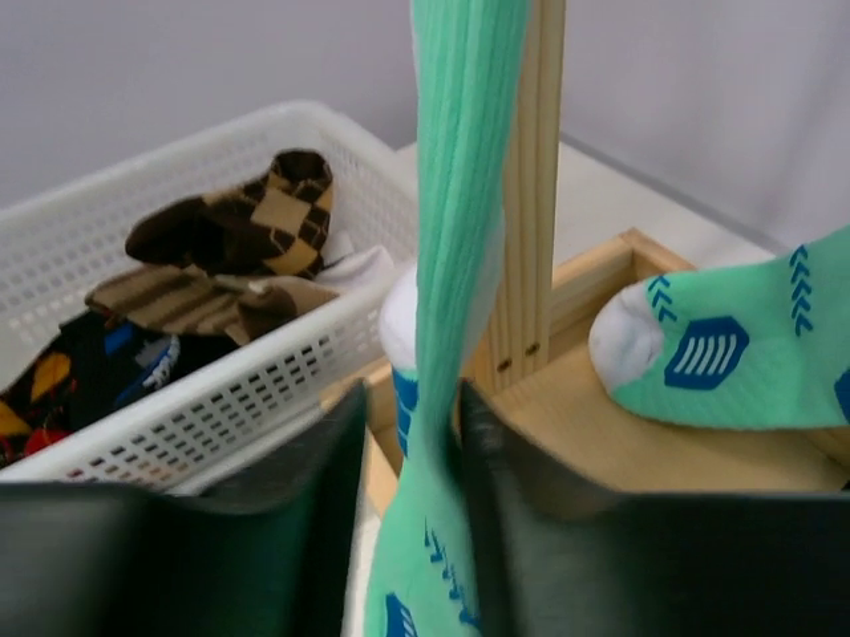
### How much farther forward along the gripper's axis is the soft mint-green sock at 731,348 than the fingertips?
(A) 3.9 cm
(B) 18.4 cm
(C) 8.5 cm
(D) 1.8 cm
(C) 8.5 cm

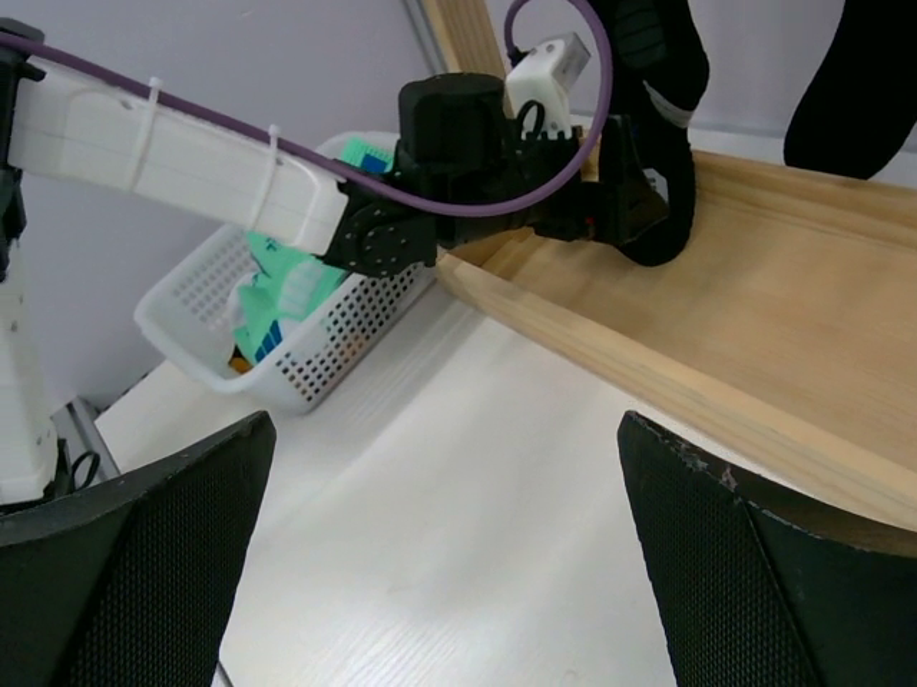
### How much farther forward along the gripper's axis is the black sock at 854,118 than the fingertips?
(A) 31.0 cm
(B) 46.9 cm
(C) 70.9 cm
(A) 31.0 cm

